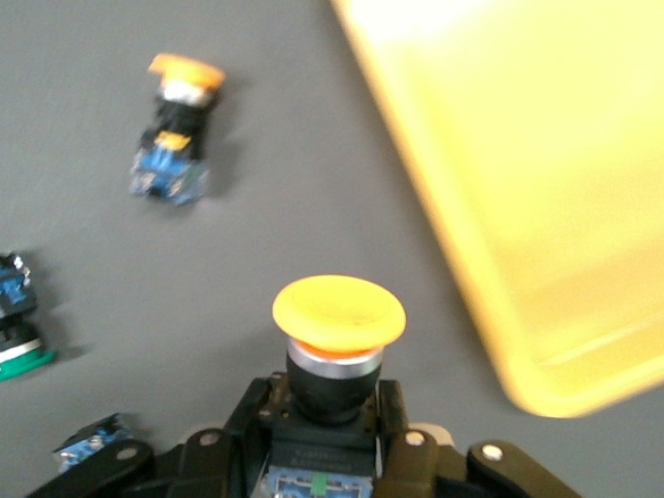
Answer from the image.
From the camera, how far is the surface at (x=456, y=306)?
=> 297 mm
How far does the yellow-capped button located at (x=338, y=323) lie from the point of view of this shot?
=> 120 mm
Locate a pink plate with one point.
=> not in this picture
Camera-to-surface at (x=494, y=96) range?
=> 267 mm
